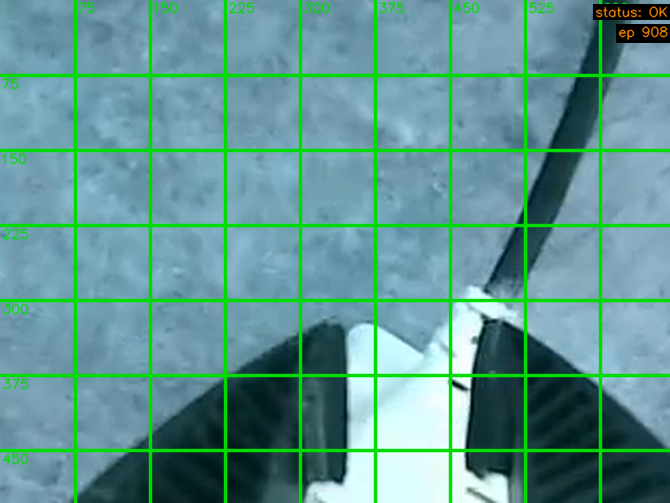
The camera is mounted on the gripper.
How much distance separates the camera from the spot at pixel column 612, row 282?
around 16.2 centimetres
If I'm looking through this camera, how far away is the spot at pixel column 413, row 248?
around 16.5 centimetres
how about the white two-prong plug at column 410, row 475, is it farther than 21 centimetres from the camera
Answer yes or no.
no
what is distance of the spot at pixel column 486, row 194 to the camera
around 16.0 centimetres
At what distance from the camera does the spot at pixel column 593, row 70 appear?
around 15.0 centimetres
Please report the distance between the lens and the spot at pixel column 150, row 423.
around 18.4 centimetres
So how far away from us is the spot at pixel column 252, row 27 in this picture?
around 15.6 centimetres
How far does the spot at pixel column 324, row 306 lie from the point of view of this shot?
around 17.1 centimetres
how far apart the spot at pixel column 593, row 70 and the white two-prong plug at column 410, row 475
around 7.0 centimetres
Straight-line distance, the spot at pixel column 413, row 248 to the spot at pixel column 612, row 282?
around 3.4 centimetres
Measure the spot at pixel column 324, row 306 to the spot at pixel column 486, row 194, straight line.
around 3.5 centimetres
